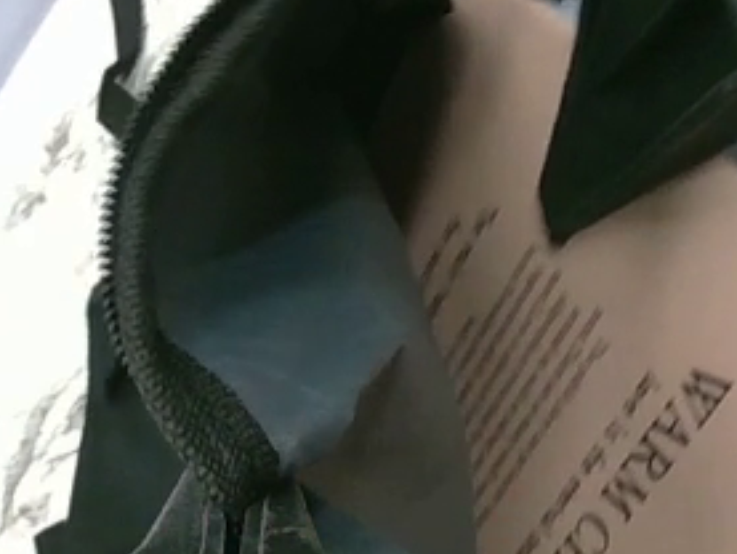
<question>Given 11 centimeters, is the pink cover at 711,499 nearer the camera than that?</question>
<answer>no</answer>
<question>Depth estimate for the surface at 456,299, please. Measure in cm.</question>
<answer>Roughly 28.2 centimeters from the viewpoint.</answer>
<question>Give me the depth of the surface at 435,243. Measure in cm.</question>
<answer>Depth: 28.8 centimeters.</answer>
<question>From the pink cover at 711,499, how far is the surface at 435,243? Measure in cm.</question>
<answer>I get 10.2 centimeters.</answer>
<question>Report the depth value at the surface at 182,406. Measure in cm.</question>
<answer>It's roughly 12.8 centimeters from the lens.</answer>
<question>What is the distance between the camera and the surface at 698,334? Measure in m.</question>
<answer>It's roughly 0.226 meters from the lens.</answer>
